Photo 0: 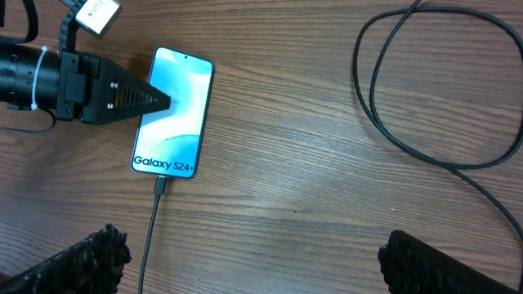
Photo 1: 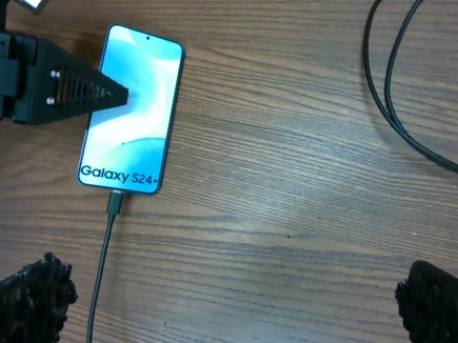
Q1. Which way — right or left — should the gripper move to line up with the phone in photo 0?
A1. left

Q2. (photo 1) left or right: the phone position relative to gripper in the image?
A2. left

